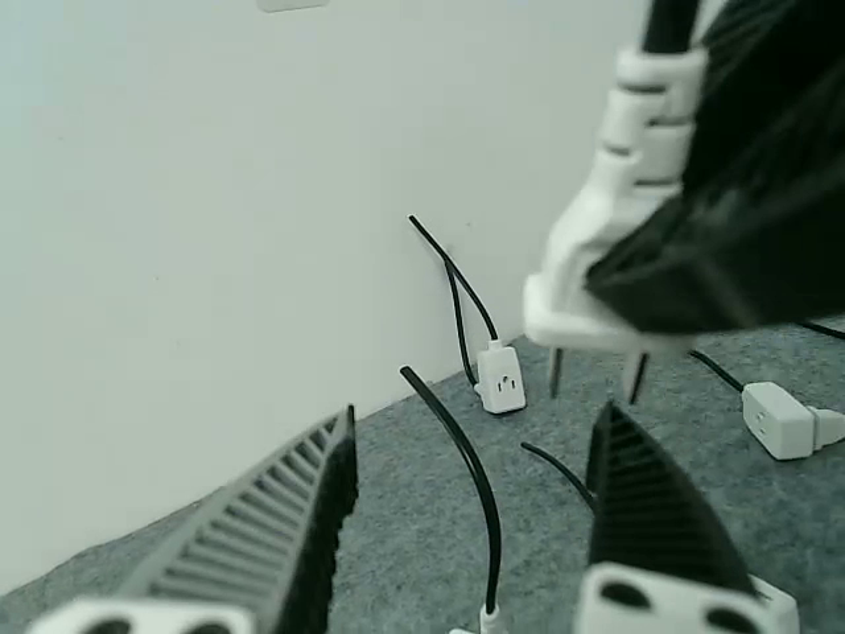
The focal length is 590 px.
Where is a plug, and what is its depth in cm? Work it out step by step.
Location: (499, 386)
Edges: (491, 342), (504, 412)
Size in pixels = √((504 - 491)² + (412 - 342)²) = 71 px
Real size ≈ 5.7 cm
Distance = focal length · real size / size in pixels = 590 · 5.7 / 71 = 47.4 cm
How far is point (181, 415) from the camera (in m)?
0.478
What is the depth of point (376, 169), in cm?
49.6
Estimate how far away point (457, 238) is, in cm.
54.5
